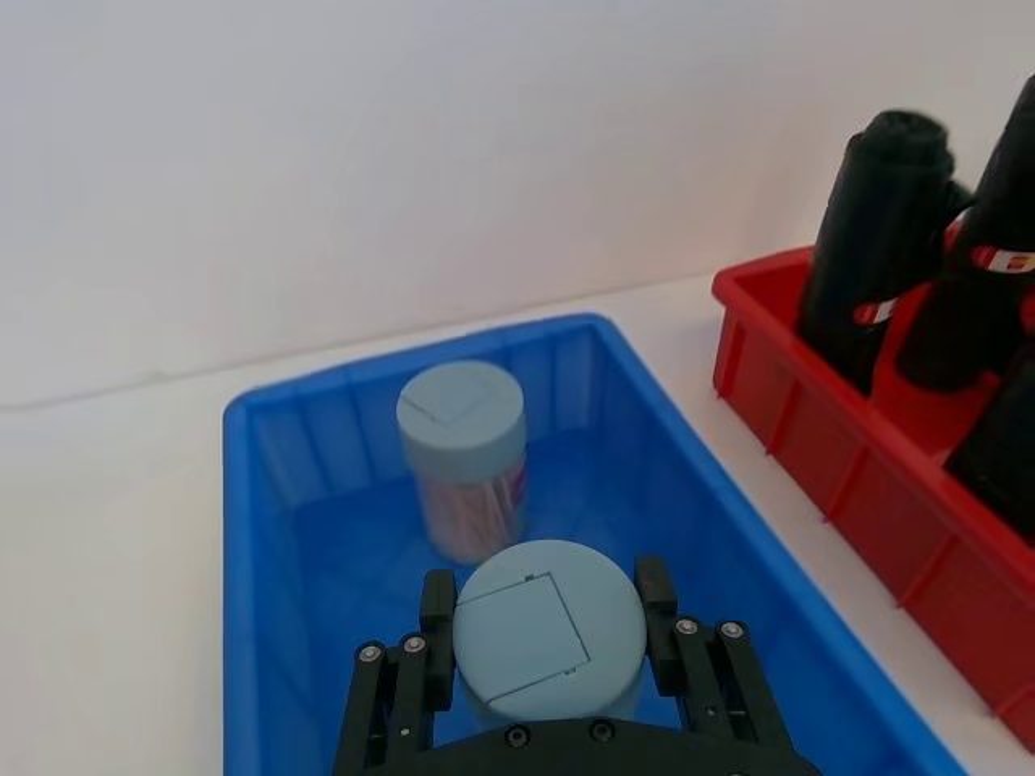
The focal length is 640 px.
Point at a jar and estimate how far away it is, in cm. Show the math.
Position in the image: (461, 408)
Opposite edges: (414, 473), (524, 449)
Size in pixels = sqrt((524 - 414)^2 + (473 - 449)^2) = 113 px
Physical size ≈ 4.3 cm
Depth = focal length * physical size / size in pixels = 640 * 4.3 / 113 = 24.4 cm
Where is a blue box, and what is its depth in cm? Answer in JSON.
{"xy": [329, 553], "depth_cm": 28.7}
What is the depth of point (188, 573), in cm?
29.1
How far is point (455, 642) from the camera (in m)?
0.166
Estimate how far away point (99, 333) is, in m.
0.354
